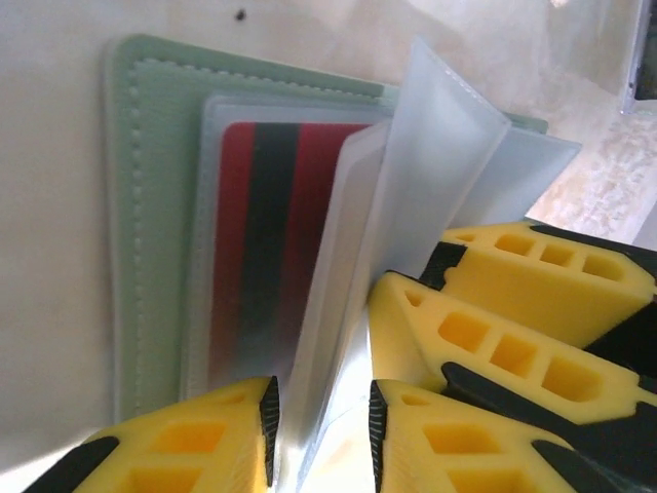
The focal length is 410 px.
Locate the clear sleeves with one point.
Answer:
[442,154]

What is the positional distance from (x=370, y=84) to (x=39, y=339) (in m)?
0.084

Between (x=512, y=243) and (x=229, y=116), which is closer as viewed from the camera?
(x=229, y=116)

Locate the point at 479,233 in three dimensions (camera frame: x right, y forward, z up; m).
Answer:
(0.050, 0.127, 0.005)

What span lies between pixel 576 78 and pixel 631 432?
0.512ft

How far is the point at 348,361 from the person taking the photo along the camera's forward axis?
12.7 centimetres

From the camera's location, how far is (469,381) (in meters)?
0.080

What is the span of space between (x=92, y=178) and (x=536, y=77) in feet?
0.497

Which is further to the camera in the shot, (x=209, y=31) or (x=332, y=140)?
(x=332, y=140)

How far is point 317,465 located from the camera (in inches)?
6.61

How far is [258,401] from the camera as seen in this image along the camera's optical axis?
7.6 centimetres

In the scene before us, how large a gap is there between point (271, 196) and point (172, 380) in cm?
4.5

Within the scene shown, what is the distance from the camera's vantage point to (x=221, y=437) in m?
0.068

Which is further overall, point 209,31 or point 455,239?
point 455,239

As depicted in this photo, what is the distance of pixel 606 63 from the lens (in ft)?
0.608

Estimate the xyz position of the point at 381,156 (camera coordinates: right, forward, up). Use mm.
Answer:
(14, 94, 22)

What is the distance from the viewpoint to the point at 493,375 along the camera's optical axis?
0.269 feet

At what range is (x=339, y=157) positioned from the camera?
88 millimetres

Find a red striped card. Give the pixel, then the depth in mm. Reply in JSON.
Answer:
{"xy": [267, 257], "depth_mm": 90}

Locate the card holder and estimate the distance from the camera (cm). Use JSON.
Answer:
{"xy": [153, 204], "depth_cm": 6.9}
